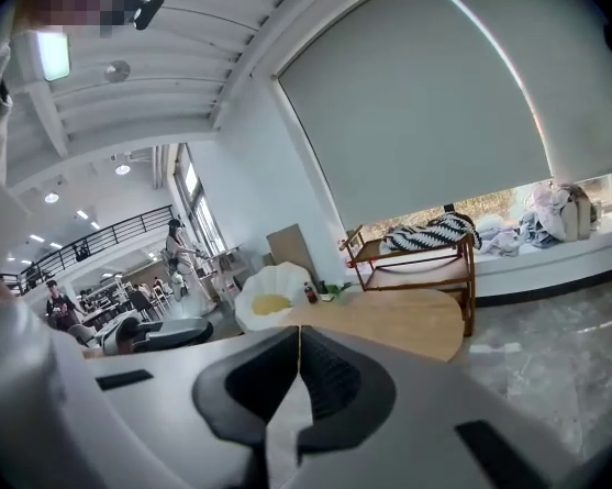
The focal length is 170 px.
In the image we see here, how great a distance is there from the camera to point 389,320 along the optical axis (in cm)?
68.9

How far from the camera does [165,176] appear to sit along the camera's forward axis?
5.272 meters

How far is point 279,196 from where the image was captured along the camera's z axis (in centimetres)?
168.1

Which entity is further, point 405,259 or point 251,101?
point 251,101

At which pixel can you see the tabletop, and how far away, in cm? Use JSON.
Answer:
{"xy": [413, 320], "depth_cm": 61.6}

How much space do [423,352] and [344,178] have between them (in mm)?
1333

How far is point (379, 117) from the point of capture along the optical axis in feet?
3.255

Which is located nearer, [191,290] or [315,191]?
[315,191]

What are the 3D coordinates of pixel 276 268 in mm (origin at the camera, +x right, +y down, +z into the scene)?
(-350, 286, 1915)

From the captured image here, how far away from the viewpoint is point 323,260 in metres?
1.640

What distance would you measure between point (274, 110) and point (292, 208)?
38.19 inches

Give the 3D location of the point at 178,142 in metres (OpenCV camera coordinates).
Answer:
(-1.684, -1.373, 1.662)

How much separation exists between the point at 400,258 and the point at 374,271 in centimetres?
25.3

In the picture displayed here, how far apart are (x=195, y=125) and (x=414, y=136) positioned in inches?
98.39

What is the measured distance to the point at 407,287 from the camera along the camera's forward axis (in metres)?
0.860

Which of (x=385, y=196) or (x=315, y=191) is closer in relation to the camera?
(x=385, y=196)

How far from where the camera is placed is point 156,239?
538.6 centimetres

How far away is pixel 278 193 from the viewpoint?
168.3cm
